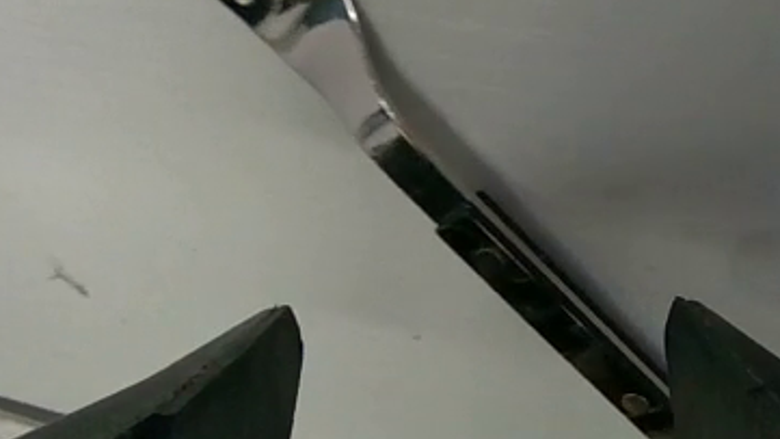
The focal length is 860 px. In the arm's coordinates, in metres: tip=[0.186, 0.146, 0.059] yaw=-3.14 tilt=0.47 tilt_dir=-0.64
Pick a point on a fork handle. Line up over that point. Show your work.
Fork handle: pixel (476, 228)
Where the gripper would land: (548, 217)
Offset right in the picture ≈ -0.013 m
Offset up in the picture ≈ -0.001 m
Picture right, in the arm's axes = (cos(yaw), sin(yaw)) = (cos(-3.14), sin(-3.14)) = (-1.000, -0.002)
Picture up, in the arm's axes = (-sin(yaw), cos(yaw)) = (0.002, -1.000)
Move = offset right × picture right + offset up × picture up = -0.013 × (-1.000, -0.002) + (-0.001) × (0.002, -1.000) = (0.013, 0.001) m
Goal = tip + move = (0.186, 0.146) + (0.013, 0.001) = (0.199, 0.147) m
Length of the move = √(0.013² + 0.001²) = 0.013 m
Lined up before the move (within 0.02 m)? 0.013 < 0.02, so yes
